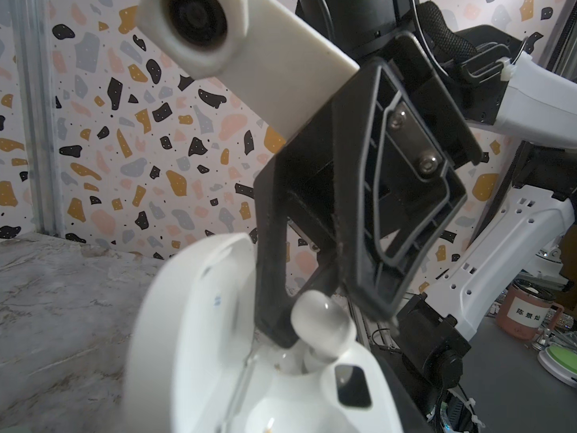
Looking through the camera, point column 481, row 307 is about 30.4 centimetres away.
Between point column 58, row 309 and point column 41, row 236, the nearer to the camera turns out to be point column 58, row 309.
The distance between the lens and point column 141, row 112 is 61.4 centimetres.
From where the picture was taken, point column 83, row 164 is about 65.1 centimetres away.
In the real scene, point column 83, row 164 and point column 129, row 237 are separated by 18.1 centimetres, point to point.
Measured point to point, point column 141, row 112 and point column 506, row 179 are 83.3 centimetres apart.
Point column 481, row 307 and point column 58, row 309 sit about 60.4 centimetres from each other.
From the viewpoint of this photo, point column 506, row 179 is 57.3 centimetres away.
